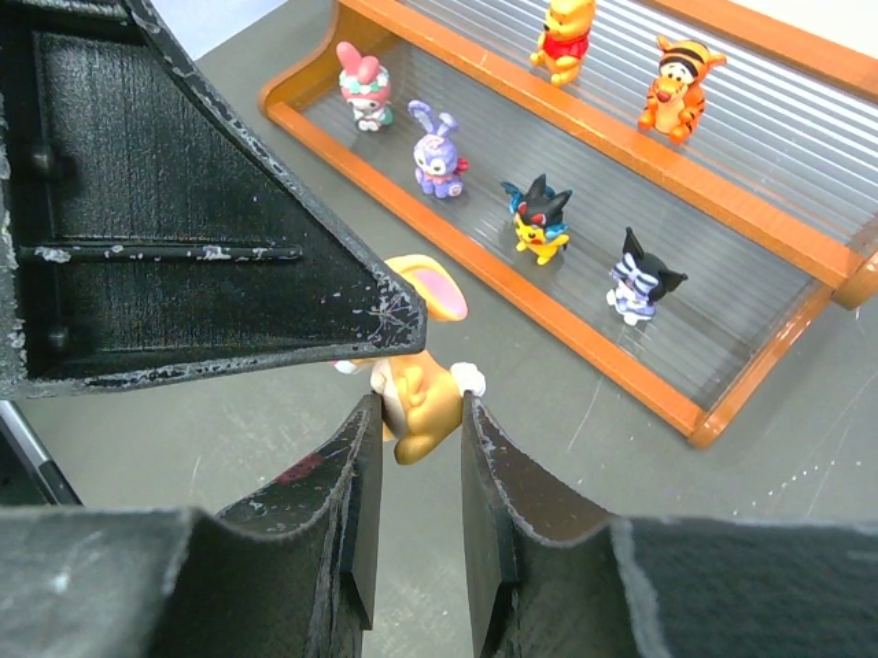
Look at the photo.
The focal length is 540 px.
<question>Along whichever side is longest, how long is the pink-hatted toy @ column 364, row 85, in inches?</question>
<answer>2.7 inches</answer>
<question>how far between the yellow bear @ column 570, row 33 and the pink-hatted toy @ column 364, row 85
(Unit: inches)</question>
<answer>8.8 inches</answer>
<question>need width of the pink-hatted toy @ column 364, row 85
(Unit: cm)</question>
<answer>4.3 centimeters</answer>
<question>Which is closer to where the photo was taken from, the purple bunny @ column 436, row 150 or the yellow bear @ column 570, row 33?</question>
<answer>The yellow bear</answer>
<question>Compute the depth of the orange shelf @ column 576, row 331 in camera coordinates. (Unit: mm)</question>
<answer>387 millimeters</answer>
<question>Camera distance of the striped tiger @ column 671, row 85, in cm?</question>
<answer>25.9 centimeters</answer>
